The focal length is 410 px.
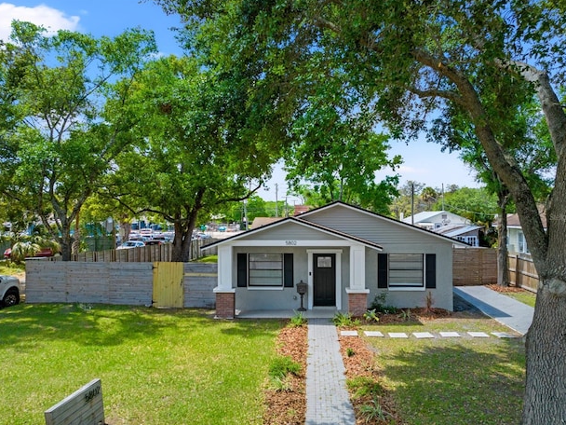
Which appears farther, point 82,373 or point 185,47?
point 185,47

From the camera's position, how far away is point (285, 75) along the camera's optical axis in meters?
7.35

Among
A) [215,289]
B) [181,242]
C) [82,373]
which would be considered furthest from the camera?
[181,242]

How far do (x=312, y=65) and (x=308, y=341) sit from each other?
6.89m

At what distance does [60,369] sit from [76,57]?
39.5ft

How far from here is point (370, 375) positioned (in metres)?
8.12

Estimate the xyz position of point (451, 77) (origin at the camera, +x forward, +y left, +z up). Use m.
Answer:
(5.99, -2.47, 1.98)

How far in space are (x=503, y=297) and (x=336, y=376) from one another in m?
11.7

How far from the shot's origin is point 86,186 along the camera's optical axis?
16413 mm

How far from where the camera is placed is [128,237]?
5181cm

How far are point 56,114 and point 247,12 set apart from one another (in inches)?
503

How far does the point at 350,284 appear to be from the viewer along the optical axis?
1363 centimetres

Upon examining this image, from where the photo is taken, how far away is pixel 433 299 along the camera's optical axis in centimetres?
1451

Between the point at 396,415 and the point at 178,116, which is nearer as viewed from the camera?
the point at 396,415

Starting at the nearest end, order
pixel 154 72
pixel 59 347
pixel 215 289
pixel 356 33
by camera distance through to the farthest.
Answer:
1. pixel 356 33
2. pixel 59 347
3. pixel 215 289
4. pixel 154 72

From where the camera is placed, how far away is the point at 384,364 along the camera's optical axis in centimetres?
879

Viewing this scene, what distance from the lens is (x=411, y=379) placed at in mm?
7842

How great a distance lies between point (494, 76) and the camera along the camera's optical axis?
6.83 m

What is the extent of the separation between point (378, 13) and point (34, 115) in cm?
1516

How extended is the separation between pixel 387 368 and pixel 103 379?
5719 mm

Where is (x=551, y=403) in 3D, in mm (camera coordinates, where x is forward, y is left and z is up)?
(4729, -3154, -2236)

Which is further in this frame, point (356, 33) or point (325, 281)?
point (325, 281)

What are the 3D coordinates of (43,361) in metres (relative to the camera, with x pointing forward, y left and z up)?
(9.00, 5.29, -3.28)
